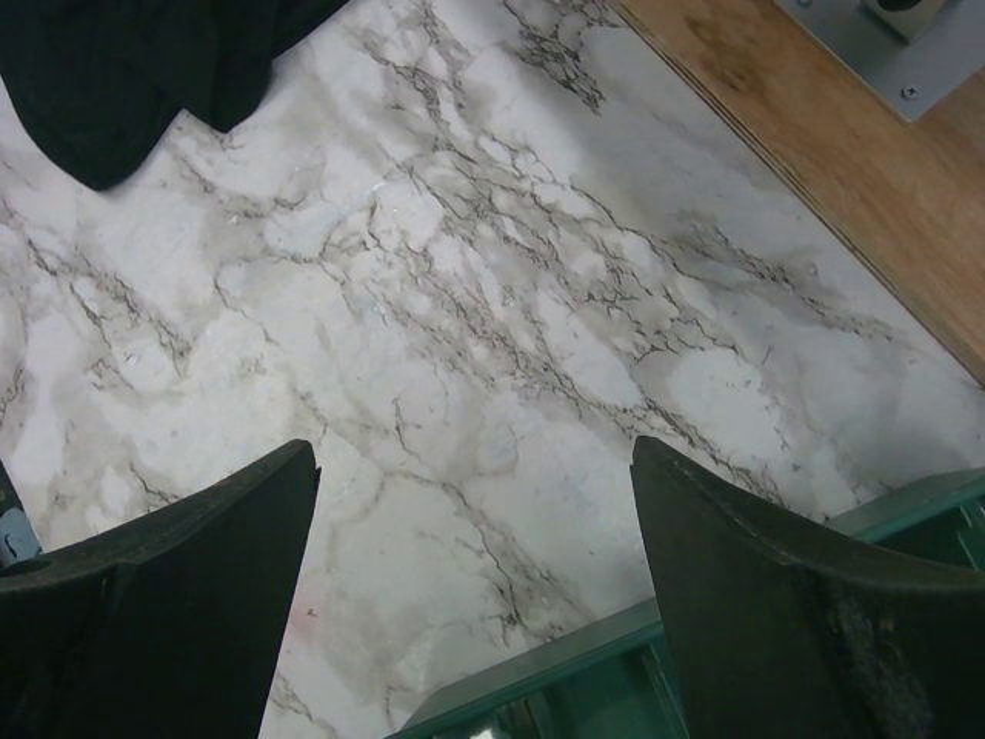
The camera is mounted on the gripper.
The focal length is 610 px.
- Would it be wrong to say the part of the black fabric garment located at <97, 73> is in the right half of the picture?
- yes
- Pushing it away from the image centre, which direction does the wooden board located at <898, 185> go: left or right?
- right
